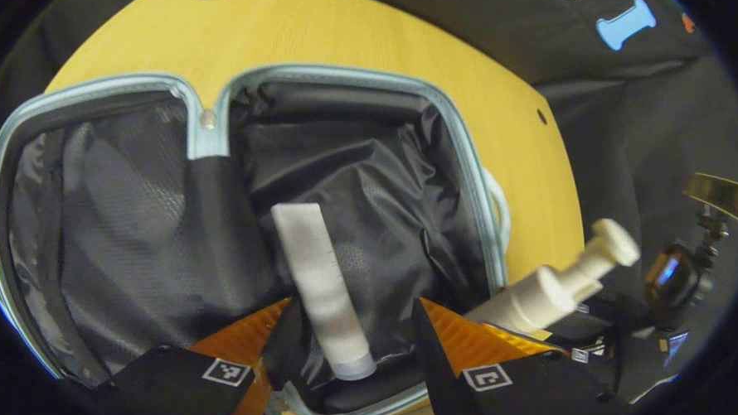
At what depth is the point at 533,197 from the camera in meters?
0.425

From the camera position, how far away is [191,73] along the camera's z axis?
0.616ft

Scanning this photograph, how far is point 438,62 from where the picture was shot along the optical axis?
1.251 ft

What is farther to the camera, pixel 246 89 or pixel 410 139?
pixel 410 139

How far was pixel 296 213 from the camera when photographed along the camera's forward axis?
0.181 m

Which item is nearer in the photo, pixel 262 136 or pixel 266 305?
pixel 266 305

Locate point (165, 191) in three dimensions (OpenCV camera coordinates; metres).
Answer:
(-0.122, -0.009, 0.125)

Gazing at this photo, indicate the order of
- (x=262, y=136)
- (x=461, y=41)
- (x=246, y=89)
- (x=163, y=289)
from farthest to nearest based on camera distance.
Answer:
(x=461, y=41), (x=262, y=136), (x=246, y=89), (x=163, y=289)

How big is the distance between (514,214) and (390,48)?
1.146 feet

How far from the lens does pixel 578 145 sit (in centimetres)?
65.7

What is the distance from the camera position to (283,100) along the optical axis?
18.8 centimetres

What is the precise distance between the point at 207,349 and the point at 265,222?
125 millimetres

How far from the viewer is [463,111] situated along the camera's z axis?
37.2 cm

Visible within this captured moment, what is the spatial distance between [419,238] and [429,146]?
0.108 meters

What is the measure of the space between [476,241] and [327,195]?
142 mm

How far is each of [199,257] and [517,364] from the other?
15.7 cm

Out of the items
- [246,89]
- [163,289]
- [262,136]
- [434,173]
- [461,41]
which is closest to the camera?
[163,289]

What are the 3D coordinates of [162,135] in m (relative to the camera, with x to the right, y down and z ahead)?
(-0.134, -0.052, 0.127)

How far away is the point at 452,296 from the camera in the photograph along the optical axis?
0.793 ft

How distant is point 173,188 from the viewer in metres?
0.128

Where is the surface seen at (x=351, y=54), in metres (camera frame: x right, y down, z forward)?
(-0.022, -0.225, 0.290)

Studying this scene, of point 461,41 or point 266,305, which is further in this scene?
point 461,41

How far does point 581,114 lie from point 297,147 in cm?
83.7
